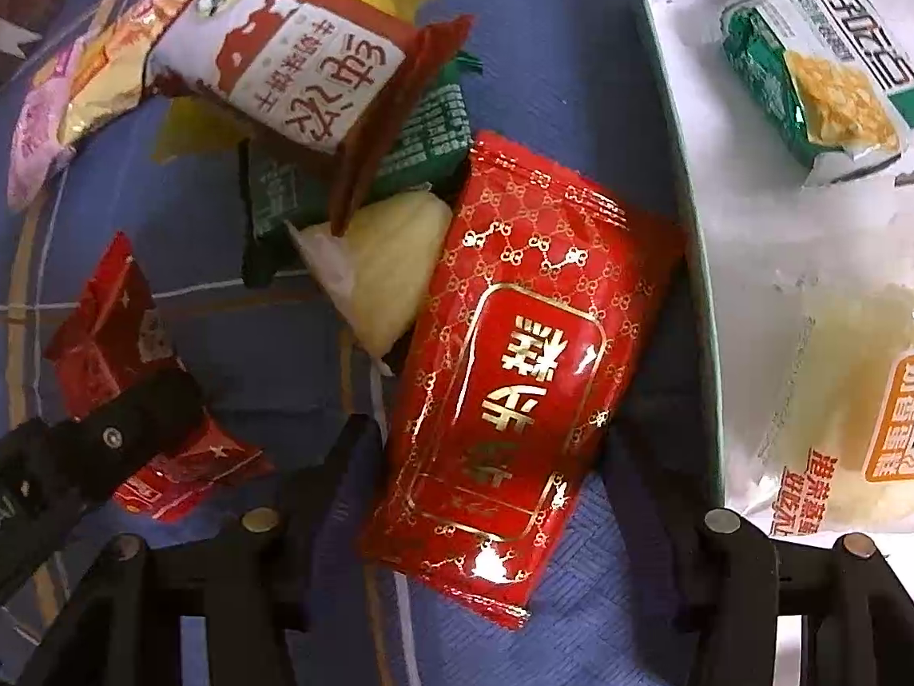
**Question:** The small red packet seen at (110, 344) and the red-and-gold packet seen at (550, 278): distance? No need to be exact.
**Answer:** 12 cm

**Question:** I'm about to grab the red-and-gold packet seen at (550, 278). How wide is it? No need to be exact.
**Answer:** 5 cm

